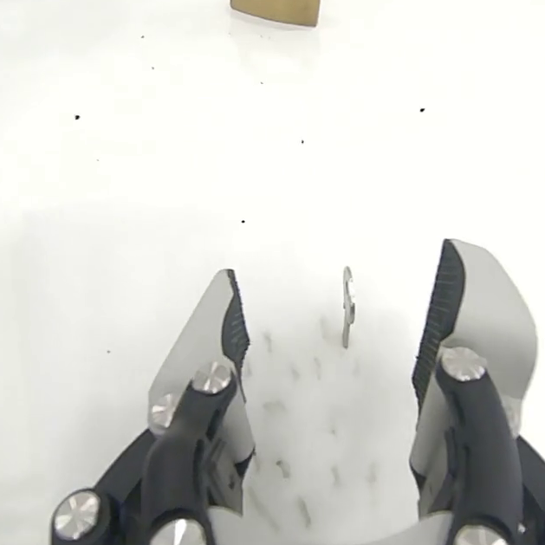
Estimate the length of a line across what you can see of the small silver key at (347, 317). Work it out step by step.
True span ≈ 3.1 cm
Endpoints: (347, 347), (349, 267)
Apparent span = √((349 − 347)² + (347 − 267)²) = 80 px
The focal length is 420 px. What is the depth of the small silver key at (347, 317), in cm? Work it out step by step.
Distance = focal length × true span / apparent span = 420 × 3.1 / 80 = 16.3 cm
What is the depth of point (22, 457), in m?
0.133
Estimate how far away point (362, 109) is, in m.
0.195
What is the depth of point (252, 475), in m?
0.138
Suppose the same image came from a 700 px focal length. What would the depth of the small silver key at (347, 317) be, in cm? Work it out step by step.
Distance = focal length × true span / apparent span = 700 × 3.1 / 80 = 27.1 cm
